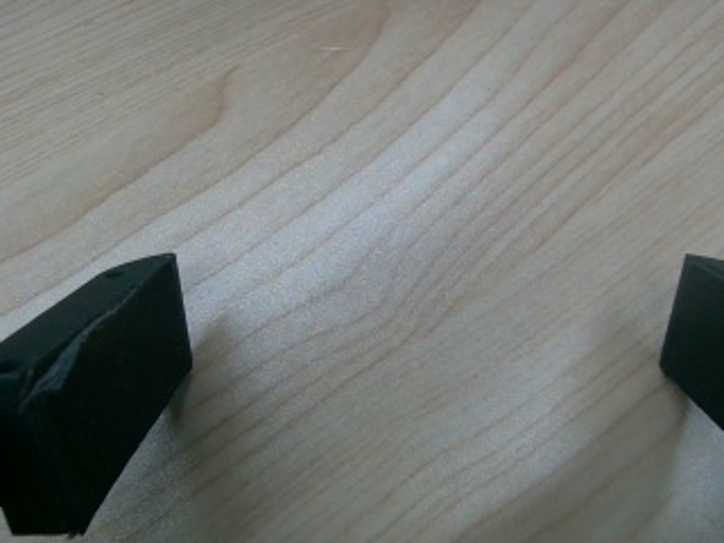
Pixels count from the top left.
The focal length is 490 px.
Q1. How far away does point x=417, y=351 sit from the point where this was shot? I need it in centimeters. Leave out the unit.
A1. 12.3

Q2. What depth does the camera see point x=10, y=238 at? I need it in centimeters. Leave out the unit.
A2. 13.6

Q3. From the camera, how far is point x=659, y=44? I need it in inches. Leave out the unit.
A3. 6.4

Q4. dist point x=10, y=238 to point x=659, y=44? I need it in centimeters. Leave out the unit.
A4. 21.0

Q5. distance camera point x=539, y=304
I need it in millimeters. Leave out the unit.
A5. 127

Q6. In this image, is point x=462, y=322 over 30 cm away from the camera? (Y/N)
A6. N

